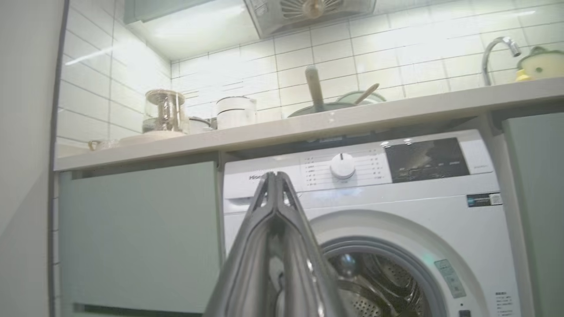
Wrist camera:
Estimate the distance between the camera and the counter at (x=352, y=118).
0.448 m
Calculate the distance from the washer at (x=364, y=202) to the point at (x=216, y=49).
1.008 m
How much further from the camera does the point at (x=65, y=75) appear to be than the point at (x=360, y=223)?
0.245 m
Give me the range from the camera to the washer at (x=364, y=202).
0.445 m
